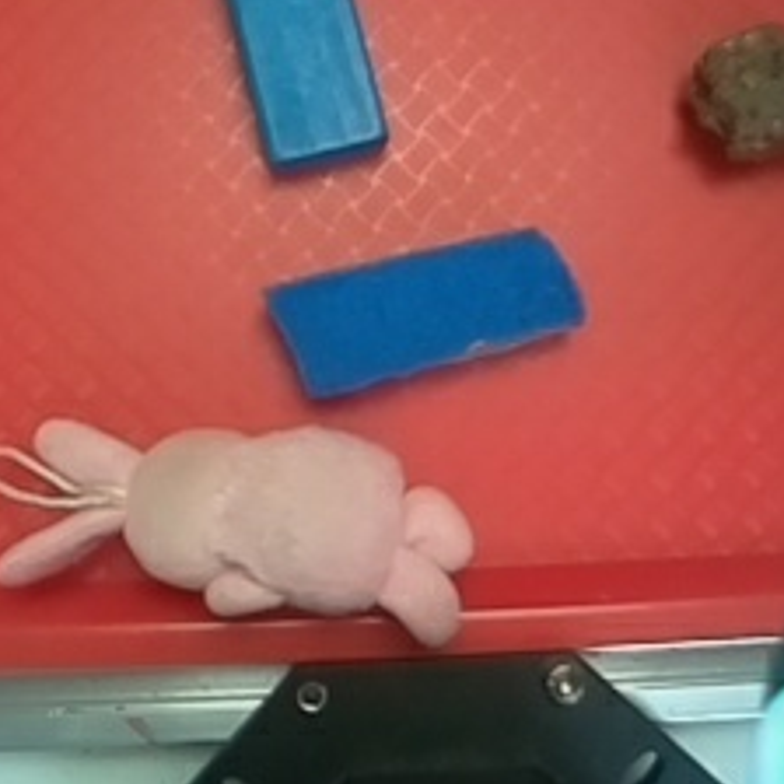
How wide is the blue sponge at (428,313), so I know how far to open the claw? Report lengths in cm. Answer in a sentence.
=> From the image, the width of the blue sponge at (428,313) is estimated at 2.9cm.
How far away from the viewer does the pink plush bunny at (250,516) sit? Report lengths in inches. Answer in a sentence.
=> In this image, the depth of the pink plush bunny at (250,516) is roughly 9.8in.
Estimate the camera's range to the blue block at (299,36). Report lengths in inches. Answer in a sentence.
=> From the lens, the blue block at (299,36) is about 11.1in away.
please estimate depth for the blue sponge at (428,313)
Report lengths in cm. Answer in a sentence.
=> The blue sponge at (428,313) appears at a camera distance of 27.7cm.
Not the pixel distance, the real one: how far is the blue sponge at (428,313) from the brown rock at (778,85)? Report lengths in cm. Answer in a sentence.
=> In the real scene, the blue sponge at (428,313) and the brown rock at (778,85) are separated by 10.0cm, point to point.
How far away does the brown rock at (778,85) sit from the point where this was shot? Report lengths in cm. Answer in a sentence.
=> Seen from the camera, the brown rock at (778,85) lies at a depth of 27.4cm.
